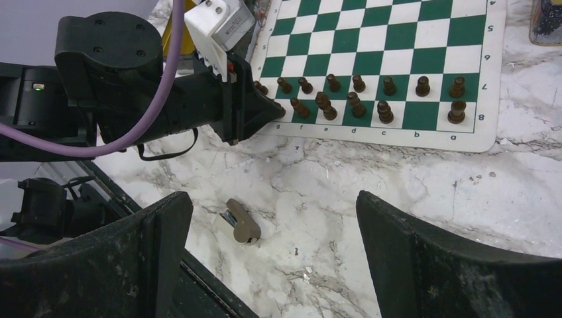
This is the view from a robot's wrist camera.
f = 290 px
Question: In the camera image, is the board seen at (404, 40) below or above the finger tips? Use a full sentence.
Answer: In the camera image, the board seen at (404, 40) is above the finger tips.

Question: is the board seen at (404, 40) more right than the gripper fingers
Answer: yes

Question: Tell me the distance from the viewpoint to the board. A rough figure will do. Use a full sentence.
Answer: From where the picture was taken, the board is about 37 centimeters away.

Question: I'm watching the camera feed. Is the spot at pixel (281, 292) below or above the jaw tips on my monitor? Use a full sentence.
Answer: The spot at pixel (281, 292) appears below the jaw tips in the picture.

